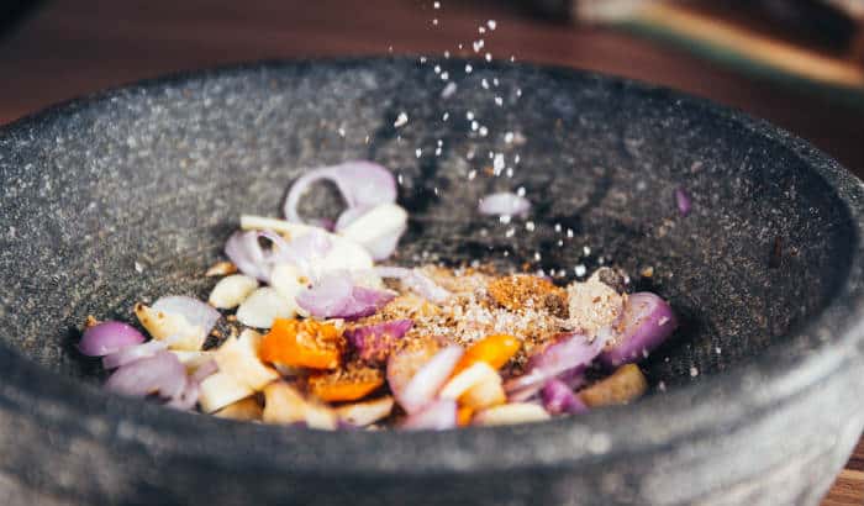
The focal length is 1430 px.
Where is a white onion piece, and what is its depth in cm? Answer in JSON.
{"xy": [348, 185], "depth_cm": 45.8}
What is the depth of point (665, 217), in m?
0.425
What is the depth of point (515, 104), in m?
0.458
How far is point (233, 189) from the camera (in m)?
0.446
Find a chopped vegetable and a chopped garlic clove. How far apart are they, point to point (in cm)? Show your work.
Chopped vegetable: at (303, 344), depth ≈ 36.3 cm
Chopped garlic clove: at (511, 415), depth ≈ 33.1 cm
Gap across the image ≈ 5.3 cm
Depth gap = 36.3 - 33.1 = 3.2 cm
Straight-line distance = √(gap across the image² + depth gap²) = √(5.3² + 3.2²) = 6.2 cm
